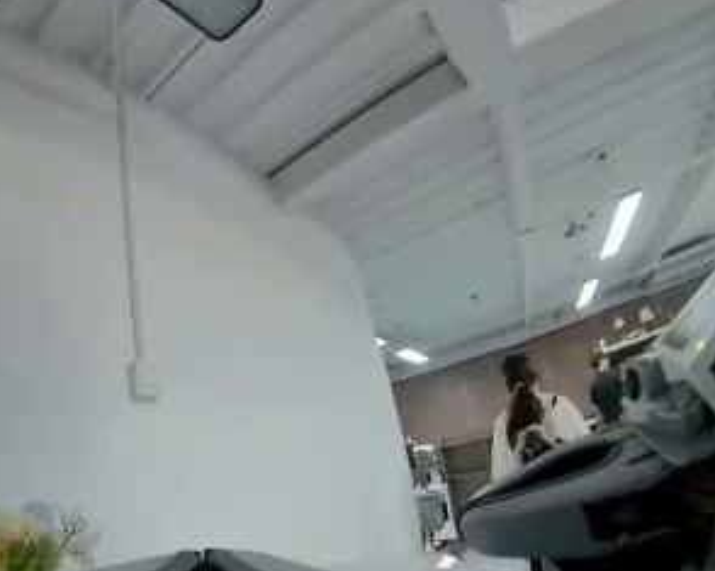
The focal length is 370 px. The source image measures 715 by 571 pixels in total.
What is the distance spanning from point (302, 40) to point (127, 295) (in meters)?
1.257

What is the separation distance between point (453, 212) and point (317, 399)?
2.083 m

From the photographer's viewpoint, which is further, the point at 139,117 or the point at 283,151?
the point at 283,151

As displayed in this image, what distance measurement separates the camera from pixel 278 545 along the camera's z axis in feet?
3.092

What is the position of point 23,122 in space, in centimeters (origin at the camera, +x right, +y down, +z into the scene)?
(-85.5, -52.8, 73.2)

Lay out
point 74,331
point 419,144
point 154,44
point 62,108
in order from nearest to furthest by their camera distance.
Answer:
1. point 74,331
2. point 62,108
3. point 154,44
4. point 419,144

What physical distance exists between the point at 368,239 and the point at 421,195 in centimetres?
54.1

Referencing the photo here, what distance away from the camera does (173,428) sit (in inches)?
30.73

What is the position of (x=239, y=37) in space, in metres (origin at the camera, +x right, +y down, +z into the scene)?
(-0.372, -0.987, 1.317)

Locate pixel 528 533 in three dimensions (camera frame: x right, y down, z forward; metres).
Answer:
(0.086, 0.103, 0.148)

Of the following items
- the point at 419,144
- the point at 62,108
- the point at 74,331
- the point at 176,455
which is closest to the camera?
the point at 74,331

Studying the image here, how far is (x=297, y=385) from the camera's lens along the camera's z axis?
1431 millimetres

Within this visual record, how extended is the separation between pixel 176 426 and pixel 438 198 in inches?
98.47

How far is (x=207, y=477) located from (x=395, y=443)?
1.635 m

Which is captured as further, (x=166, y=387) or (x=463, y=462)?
(x=463, y=462)

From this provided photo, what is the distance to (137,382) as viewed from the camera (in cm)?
71.2

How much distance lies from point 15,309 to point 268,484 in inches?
35.19

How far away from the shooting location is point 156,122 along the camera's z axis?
4.419ft

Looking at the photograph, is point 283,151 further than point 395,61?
Yes

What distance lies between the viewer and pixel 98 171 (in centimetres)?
92.5

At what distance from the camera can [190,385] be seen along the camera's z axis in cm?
90.4

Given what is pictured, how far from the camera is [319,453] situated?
137.9 cm

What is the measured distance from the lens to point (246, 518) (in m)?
0.874
